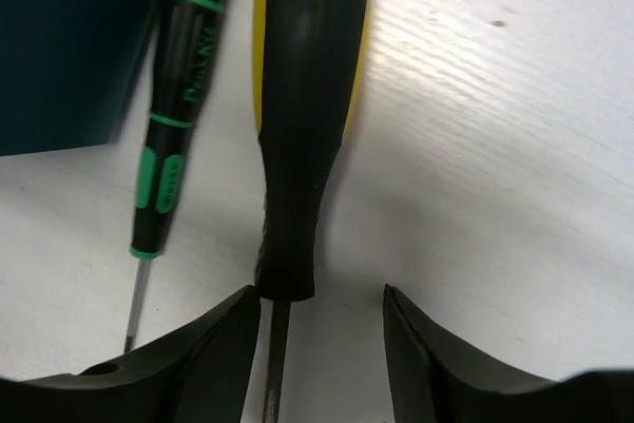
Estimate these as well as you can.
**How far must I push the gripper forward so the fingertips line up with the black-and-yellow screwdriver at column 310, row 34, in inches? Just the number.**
1.0

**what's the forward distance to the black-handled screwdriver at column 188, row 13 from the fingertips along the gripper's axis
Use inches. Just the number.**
1.6

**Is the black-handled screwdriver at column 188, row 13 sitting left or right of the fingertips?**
left

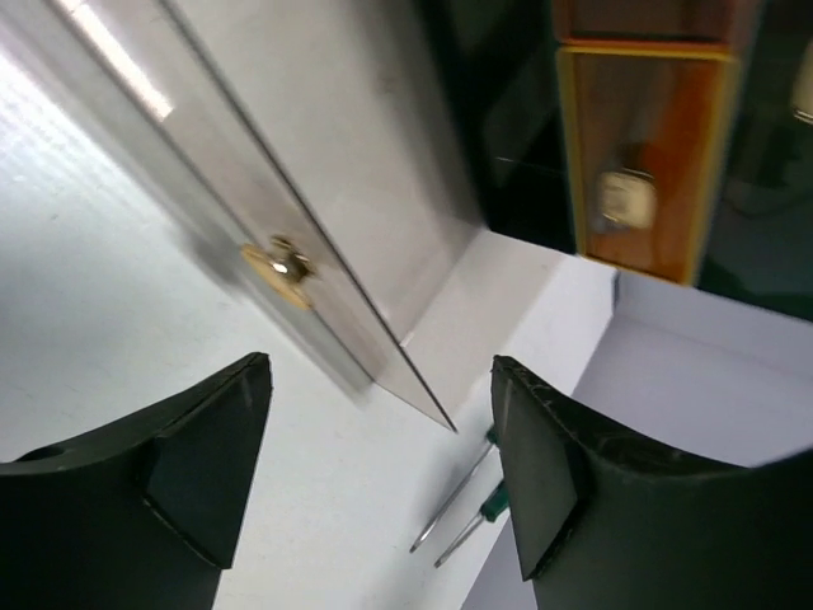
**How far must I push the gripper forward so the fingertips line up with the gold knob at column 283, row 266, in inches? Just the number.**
2.3

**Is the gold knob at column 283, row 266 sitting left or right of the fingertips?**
left

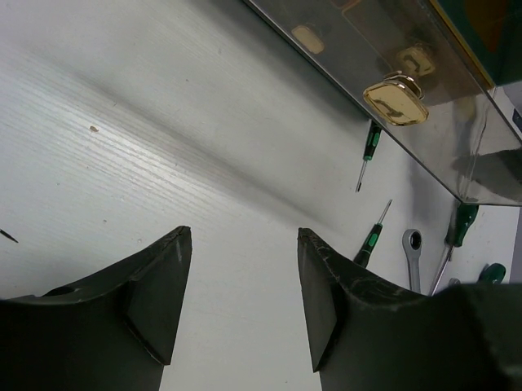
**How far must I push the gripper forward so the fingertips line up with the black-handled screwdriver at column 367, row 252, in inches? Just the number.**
5.5

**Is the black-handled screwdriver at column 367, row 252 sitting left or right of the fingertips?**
right

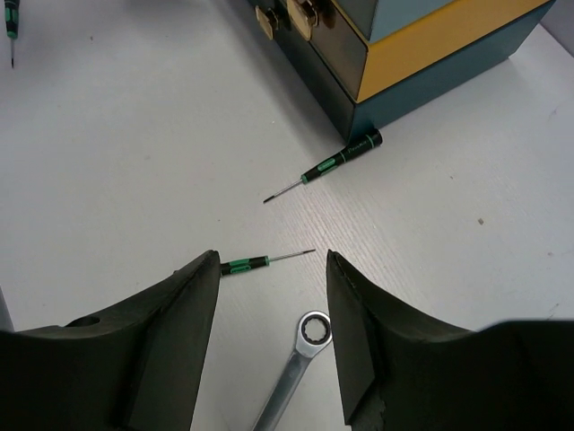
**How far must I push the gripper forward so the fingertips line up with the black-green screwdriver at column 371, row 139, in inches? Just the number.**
9.1

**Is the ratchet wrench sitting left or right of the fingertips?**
right

